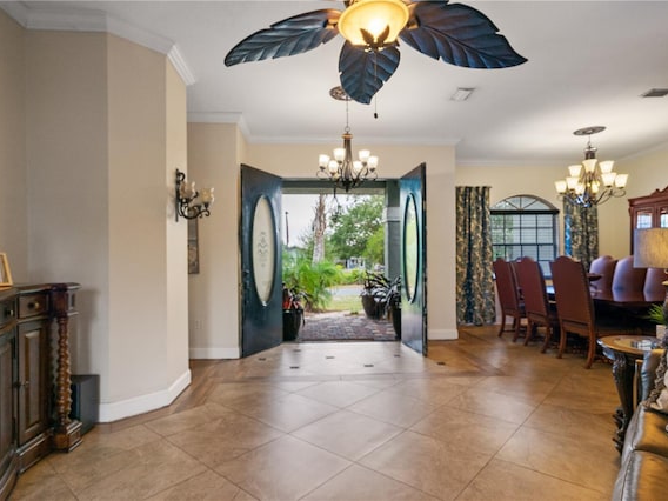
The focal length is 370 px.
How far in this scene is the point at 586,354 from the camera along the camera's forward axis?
4359mm

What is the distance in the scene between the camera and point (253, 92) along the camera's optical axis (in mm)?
3768

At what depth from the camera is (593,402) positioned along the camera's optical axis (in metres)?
3.04

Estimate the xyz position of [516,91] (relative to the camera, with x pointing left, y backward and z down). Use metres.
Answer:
(-1.86, -3.77, -1.62)

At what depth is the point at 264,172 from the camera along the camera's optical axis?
15.7 ft

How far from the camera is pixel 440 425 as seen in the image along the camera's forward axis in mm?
2647

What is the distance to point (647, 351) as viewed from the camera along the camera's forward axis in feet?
6.89

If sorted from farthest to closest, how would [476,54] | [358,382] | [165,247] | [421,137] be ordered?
1. [421,137]
2. [358,382]
3. [165,247]
4. [476,54]

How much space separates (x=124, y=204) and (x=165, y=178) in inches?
14.8

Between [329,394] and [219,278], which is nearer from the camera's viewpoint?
[329,394]

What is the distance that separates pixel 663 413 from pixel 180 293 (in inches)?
129

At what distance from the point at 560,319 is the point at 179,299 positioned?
409cm

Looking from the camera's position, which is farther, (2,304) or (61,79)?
(61,79)

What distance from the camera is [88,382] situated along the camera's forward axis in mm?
2585

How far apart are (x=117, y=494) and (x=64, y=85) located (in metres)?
2.67

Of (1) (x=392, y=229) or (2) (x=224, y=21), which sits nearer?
(2) (x=224, y=21)

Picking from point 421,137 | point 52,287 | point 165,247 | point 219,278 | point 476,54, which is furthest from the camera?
point 421,137

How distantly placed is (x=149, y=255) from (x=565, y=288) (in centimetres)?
415

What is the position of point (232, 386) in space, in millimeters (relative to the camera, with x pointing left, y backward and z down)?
(944, -3465, 1263)

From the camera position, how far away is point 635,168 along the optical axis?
6299 millimetres

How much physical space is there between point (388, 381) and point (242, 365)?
163 cm

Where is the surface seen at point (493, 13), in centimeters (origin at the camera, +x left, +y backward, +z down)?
(-110, -256, -163)

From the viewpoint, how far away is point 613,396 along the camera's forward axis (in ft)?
10.3
